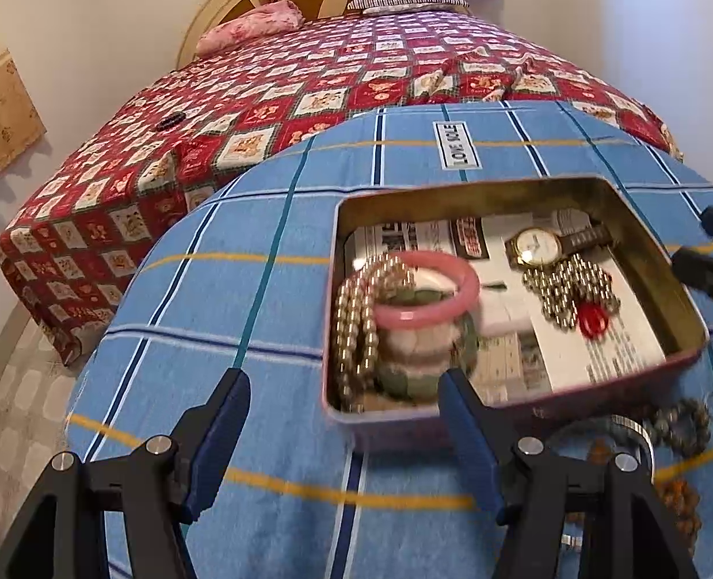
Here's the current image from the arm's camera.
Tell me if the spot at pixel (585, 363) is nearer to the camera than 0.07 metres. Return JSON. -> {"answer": false}
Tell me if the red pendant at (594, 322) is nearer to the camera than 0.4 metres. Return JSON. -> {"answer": true}
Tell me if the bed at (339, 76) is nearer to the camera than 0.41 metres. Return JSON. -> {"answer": false}
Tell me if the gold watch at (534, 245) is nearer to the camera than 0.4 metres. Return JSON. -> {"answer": true}
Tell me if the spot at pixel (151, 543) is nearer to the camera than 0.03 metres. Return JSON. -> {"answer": false}
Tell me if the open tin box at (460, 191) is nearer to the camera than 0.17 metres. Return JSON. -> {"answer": false}
